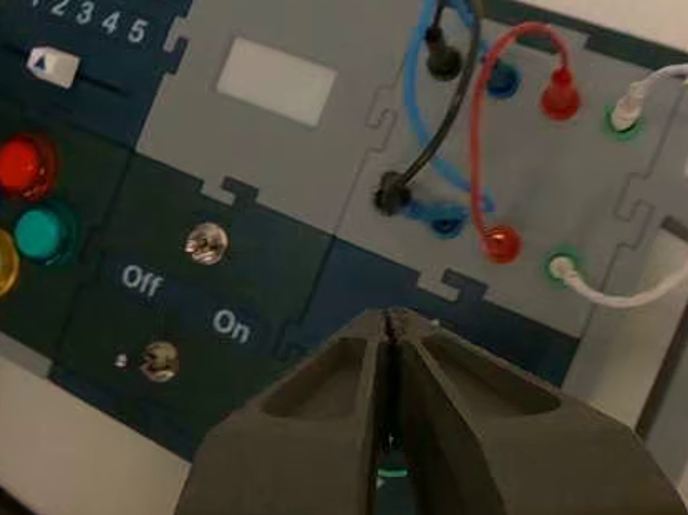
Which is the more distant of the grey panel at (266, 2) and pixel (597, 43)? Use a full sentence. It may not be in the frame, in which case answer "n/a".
Between pixel (597, 43) and the grey panel at (266, 2), the one that lies farther from the camera is the grey panel at (266, 2).
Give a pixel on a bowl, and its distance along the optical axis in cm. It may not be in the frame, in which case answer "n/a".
n/a
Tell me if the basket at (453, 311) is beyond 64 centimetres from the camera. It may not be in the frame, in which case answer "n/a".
n/a
